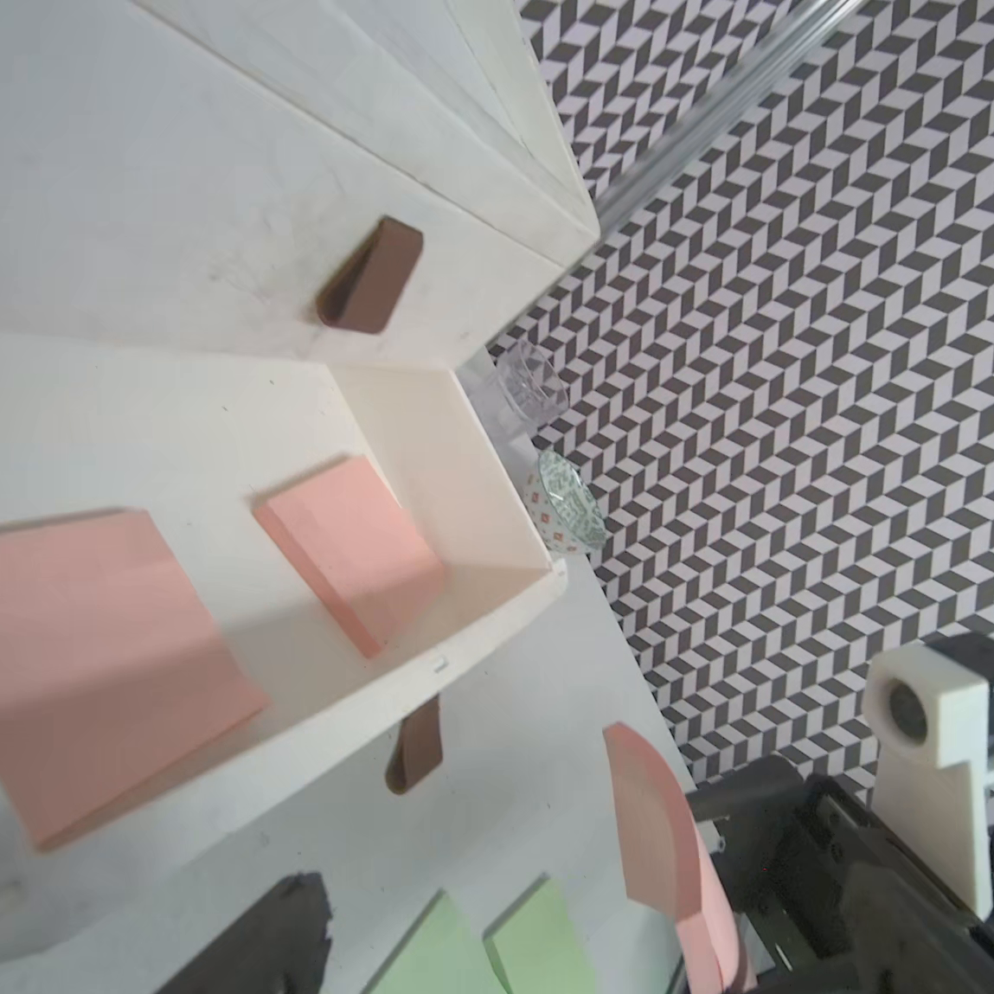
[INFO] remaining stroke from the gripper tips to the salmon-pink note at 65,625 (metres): 0.08
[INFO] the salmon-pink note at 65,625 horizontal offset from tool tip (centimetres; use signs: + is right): -15
